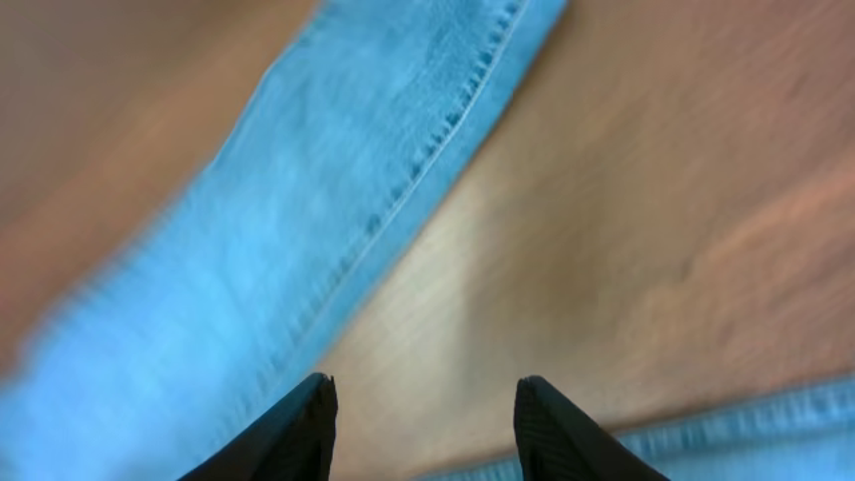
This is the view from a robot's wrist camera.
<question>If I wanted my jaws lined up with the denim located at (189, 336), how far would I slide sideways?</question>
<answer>Left by 7.9 inches</answer>
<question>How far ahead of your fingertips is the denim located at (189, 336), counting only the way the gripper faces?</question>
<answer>Approximately 8.9 inches</answer>
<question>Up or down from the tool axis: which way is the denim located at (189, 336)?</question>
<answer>Down</answer>
